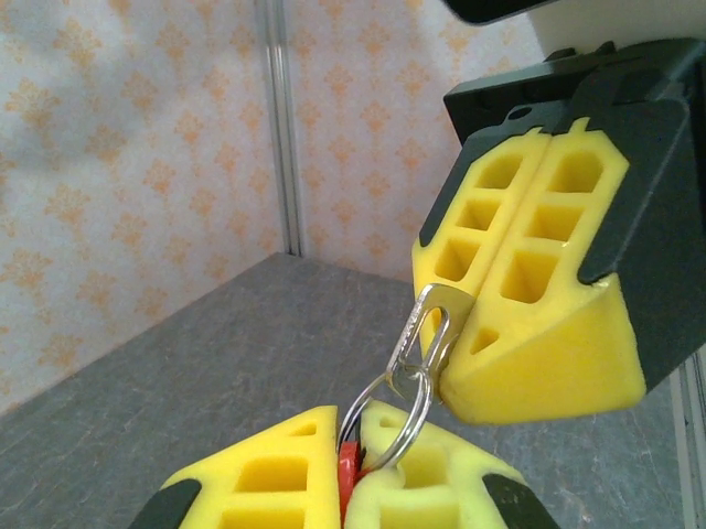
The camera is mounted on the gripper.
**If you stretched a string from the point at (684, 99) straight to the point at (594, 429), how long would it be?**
49.3 centimeters

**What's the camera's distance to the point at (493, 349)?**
8.2 centimeters

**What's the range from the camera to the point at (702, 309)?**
9.3 centimeters

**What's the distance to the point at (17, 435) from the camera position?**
49.9 centimeters

